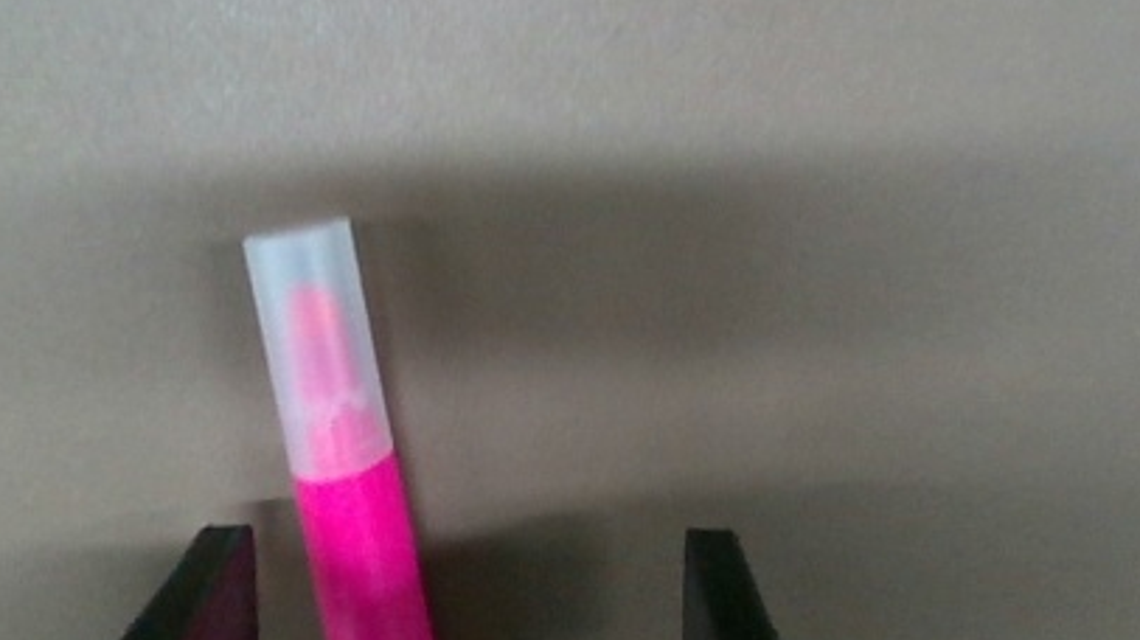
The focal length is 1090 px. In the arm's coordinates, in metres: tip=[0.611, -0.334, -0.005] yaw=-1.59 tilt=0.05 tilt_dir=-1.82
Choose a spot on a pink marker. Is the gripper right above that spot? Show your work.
Pink marker: pixel (355, 610)
Going straight down, the gripper lands at: (468, 576)
Error right in the image ≈ -0.016 m
Error up in the image ≈ 0.001 m
Image right, in the arm's axes = (cos(yaw), sin(yaw)) = (cos(-1.59), sin(-1.59)) = (-0.019, -1.000)
Image up, in the arm's axes = (-sin(yaw), cos(yaw)) = (1.000, -0.019)
Move = error right · image right + error up · image up = -0.016 · (-0.019, -1.000) + 0.001 · (1.000, -0.019) = (0.001, 0.016) m
New position = tip + move = (0.611, -0.334) + (0.001, 0.016) = (0.612, -0.318) m
Distance to move = √(0.001² + 0.016²) = 0.016 m
Lined up (within 0.02 m)? 0.016 < 0.02, so yes
